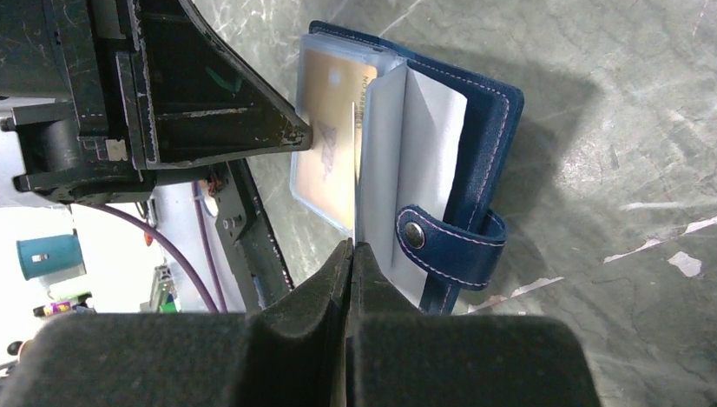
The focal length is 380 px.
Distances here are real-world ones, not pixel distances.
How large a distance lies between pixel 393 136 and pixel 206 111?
0.292 ft

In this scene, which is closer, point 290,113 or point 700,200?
point 700,200

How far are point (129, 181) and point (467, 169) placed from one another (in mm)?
303

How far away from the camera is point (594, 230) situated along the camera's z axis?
0.12m

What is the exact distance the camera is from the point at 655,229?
0.11 meters

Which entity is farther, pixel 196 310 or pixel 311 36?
pixel 196 310

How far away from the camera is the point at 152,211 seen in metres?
0.73

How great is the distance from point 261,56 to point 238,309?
293 mm

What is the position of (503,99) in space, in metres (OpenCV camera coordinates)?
(0.046, -0.033, 0.118)

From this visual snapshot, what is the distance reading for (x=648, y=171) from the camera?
0.360 feet

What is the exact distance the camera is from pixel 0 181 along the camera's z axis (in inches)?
10.88

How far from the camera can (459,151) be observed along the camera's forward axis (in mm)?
135

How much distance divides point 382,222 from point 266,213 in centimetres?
20.7

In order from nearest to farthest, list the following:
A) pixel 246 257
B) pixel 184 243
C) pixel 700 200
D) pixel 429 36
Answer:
pixel 700 200 < pixel 429 36 < pixel 246 257 < pixel 184 243

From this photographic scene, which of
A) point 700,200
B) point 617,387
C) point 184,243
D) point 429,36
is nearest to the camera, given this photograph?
point 700,200

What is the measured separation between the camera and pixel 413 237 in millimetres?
134

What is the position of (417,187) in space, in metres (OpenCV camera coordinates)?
(0.023, -0.006, 0.148)

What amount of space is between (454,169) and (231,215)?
0.30 meters

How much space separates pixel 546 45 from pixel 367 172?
0.08 meters

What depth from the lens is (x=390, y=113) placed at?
14.8cm

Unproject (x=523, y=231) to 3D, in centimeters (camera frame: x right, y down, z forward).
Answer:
(6.5, 1.1, 14.5)

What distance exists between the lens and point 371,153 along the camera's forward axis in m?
0.14

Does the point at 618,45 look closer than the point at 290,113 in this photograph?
Yes
